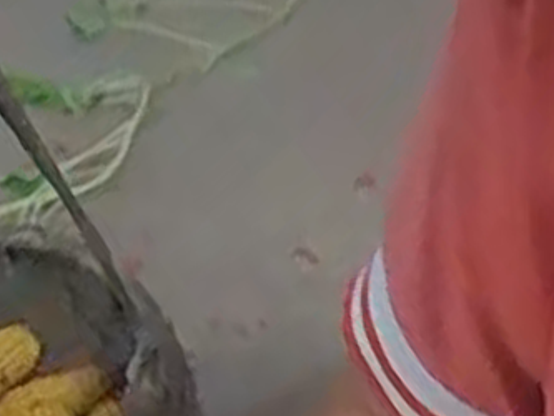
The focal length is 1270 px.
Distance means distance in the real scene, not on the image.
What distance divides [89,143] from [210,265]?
31.2 cm

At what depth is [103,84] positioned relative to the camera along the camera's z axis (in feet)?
5.647

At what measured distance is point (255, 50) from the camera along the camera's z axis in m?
1.877

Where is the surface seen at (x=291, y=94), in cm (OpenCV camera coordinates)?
(2.1, -16.1, 179.6)

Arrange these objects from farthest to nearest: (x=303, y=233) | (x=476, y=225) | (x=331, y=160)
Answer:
1. (x=331, y=160)
2. (x=303, y=233)
3. (x=476, y=225)

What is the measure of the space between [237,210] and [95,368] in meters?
0.546

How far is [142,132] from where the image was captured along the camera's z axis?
65.44 inches

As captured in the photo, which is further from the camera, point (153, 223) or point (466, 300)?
point (153, 223)

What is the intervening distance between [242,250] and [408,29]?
57.3 centimetres

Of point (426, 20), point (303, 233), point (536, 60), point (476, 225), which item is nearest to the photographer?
point (536, 60)

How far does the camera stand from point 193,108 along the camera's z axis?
5.697ft

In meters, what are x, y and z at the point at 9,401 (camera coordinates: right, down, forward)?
(-0.216, 0.156, 1.017)

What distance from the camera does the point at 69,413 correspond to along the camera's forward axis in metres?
0.974

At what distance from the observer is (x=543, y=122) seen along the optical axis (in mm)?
258

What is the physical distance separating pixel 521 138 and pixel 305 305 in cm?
110.8

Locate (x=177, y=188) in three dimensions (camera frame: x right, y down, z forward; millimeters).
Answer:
(-125, -24, 1588)

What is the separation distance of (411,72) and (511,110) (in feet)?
5.154

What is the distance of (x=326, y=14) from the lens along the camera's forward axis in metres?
1.952

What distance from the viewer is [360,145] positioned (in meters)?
1.681

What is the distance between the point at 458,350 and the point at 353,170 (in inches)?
52.43

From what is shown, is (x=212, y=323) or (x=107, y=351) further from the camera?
(x=212, y=323)

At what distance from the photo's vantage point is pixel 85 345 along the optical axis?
1.082m

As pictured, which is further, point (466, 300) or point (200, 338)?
point (200, 338)
